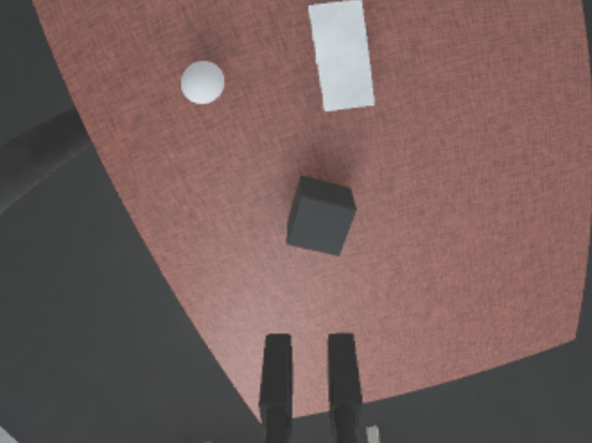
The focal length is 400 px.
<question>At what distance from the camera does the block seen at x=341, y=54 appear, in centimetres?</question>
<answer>roughly 35.6 centimetres</answer>
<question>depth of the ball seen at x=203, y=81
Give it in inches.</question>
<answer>roughly 14.0 inches</answer>
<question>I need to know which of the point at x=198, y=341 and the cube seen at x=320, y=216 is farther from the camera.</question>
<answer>the point at x=198, y=341</answer>
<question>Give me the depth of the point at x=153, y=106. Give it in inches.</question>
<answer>roughly 16.0 inches</answer>
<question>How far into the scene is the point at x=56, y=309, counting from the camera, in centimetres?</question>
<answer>roughly 141.4 centimetres</answer>
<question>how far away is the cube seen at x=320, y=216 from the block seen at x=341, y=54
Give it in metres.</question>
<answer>roughly 0.159 metres</answer>
